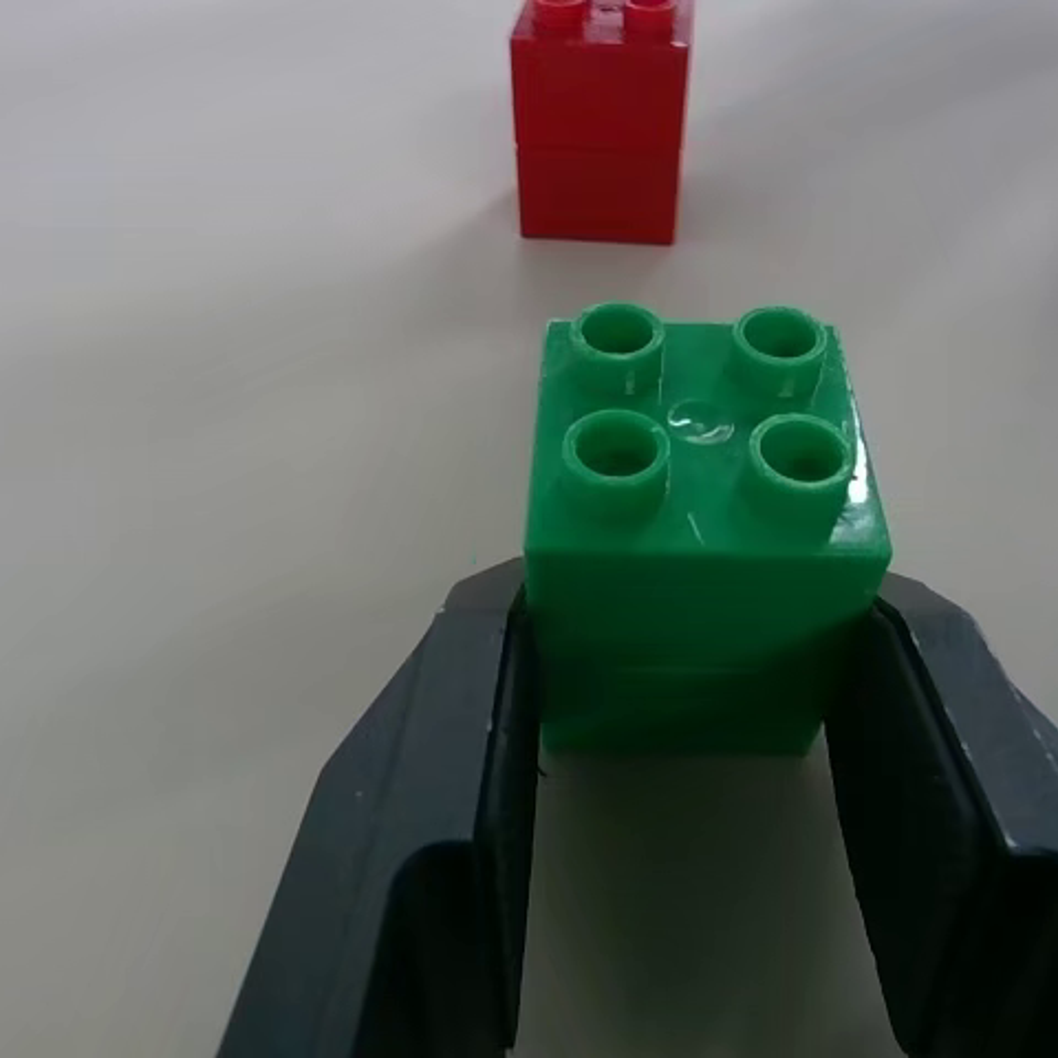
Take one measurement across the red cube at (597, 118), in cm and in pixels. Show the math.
True size ≈ 3.4 cm
Opposite edges: (512, 114), (684, 124)
Size in pixels = √((684 - 512)² + (124 - 114)²) = 172 px
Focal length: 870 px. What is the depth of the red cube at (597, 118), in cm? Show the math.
Distance from the camera = focal length × true size / size in pixels = 870 × 3.4 / 172 = 17.2 cm
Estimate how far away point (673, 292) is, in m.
0.178
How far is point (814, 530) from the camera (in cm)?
7.6
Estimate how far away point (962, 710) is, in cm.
6.7
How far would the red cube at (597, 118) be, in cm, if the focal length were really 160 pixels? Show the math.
Distance from the camera = focal length × true size / size in pixels = 160 × 3.4 / 172 = 3.2 cm
